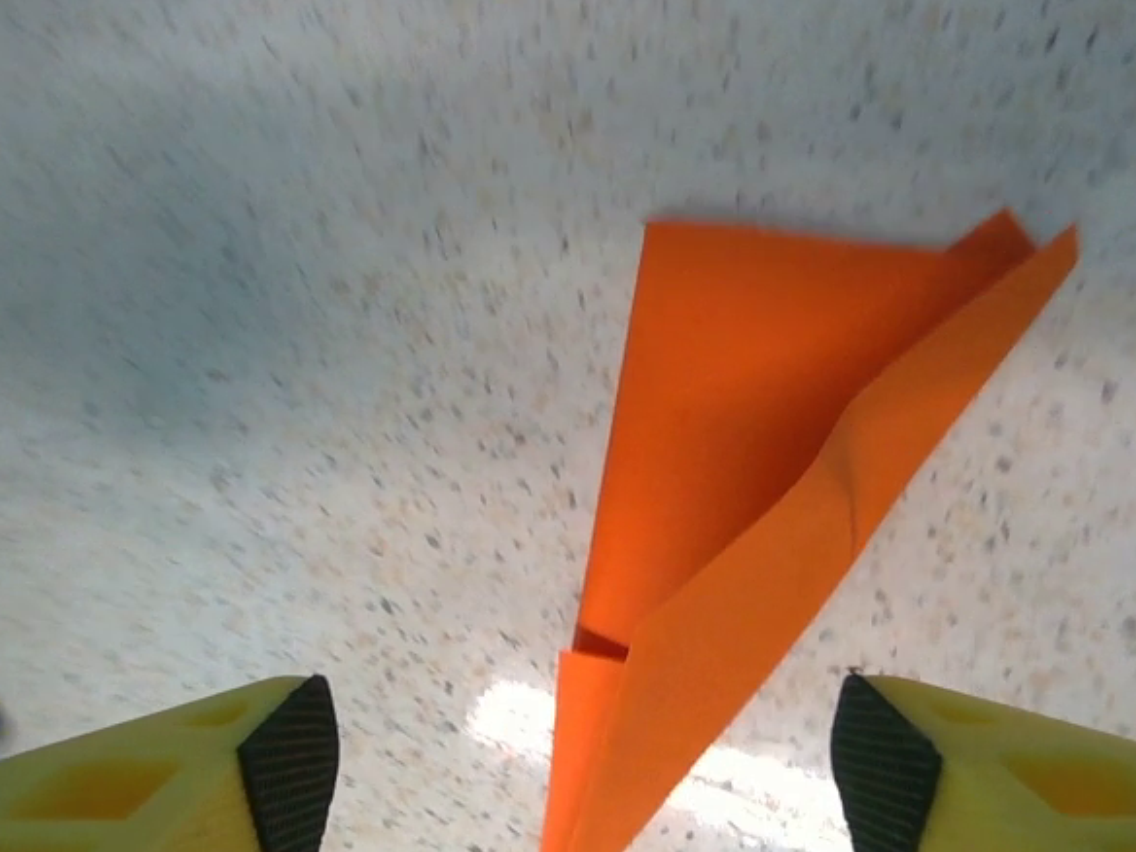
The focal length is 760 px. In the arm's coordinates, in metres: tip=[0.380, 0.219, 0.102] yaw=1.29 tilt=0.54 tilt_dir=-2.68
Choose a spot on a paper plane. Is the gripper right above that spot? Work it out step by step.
Paper plane: at (765, 463)
Where the gripper would land: (730, 555)
Gap right in the picture ≈ 0.007 m
Gap up in the picture ≈ 0.022 m
Picture right, in the arm's axes = (cos(yaw), sin(yaw)) = (cos(1.29), sin(1.29)) = (0.277, 0.961)
Picture up, in the arm's axes = (-sin(yaw), cos(yaw)) = (-0.961, 0.277)
Move = gap right × picture right + gap up × picture up = 0.007 × (0.277, 0.961) + 0.022 × (-0.961, 0.277) = (-0.019, 0.013) m
Goal = tip + move = (0.380, 0.219) + (-0.019, 0.013) = (0.361, 0.232) m
Length of the move = √((-0.019)² + 0.013²) = 0.023 m
Lined up (within 0.02 m)? 0.023 ≥ 0.02, so no
